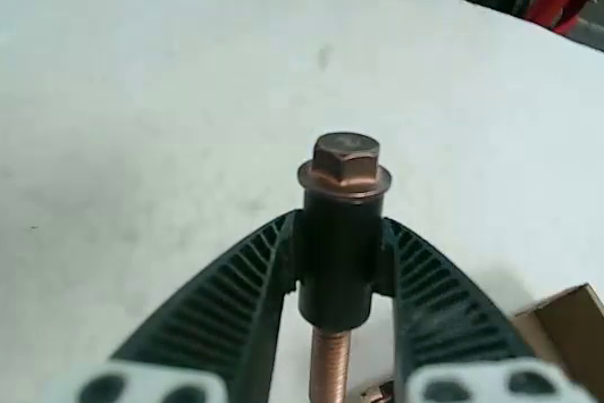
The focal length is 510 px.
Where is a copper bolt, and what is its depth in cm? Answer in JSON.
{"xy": [332, 347], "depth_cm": 13.7}
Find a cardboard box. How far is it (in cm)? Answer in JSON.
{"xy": [568, 328], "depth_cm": 30.9}
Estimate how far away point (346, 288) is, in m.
0.128
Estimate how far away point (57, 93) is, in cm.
33.1
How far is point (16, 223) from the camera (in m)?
0.284
